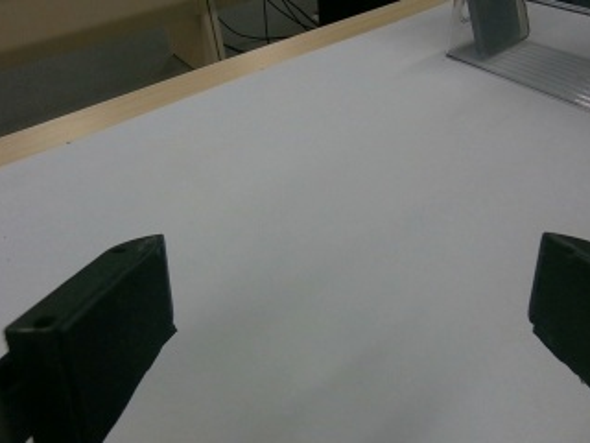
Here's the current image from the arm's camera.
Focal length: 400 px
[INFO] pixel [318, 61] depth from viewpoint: 0.433 m
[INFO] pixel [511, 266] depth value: 0.227 m
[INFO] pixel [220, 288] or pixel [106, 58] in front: pixel [220, 288]
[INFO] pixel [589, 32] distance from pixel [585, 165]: 0.216 m
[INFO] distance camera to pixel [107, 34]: 1.498 m
